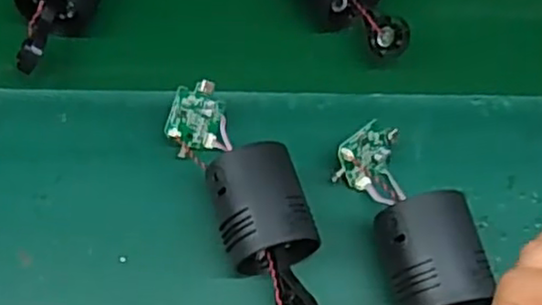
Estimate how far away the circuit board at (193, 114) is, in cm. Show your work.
Endpoints: (204, 79), (218, 151)
Real span ≈ 5.0 cm
Span in the image = √((218 - 204)² + (151 - 79)²) = 73 px
Focal length ≈ 670 px
Distance from the camera = focal length × real span / span in the image = 670 × 5.0 / 73 = 45.9 cm
